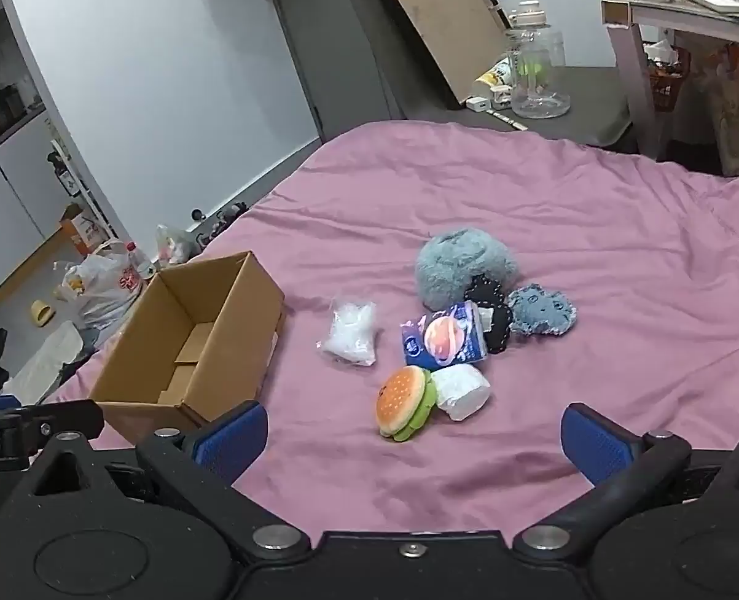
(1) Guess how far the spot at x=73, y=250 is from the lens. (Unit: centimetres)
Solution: 208.6
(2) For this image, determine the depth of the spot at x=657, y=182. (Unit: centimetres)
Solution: 49.2
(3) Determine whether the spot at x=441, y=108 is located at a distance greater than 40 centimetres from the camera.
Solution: Yes.
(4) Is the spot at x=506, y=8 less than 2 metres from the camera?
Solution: Yes.
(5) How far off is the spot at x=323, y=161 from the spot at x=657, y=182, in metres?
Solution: 0.563
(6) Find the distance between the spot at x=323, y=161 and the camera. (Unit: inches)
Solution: 31.9
